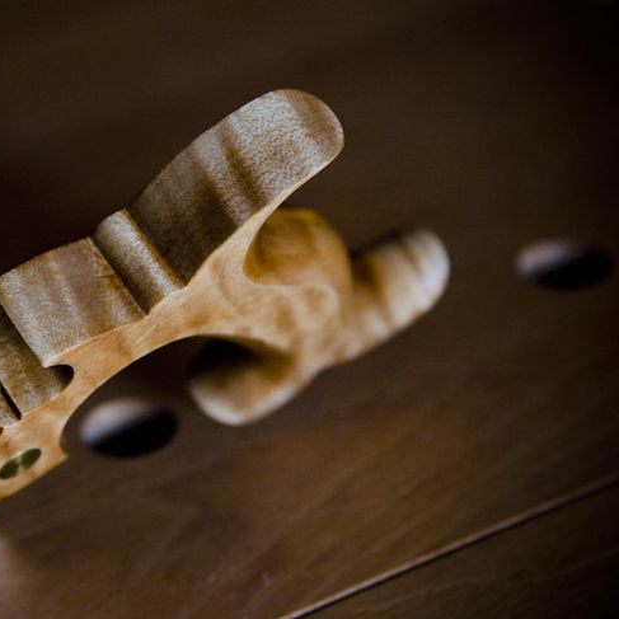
Out of the wooden object at (169, 299) and the oval hole in table at (127, 427), which is closer in?
Answer: the wooden object
camera to point (323, 345) distance pls
Answer: roughly 0.297m
How far is point (519, 444) from where the picture was taken?
Answer: roughly 0.297m
How far into the scene is point (575, 399), counting from the camera?
Answer: roughly 0.302m
Find the depth of point (598, 238).
Answer: roughly 0.329m
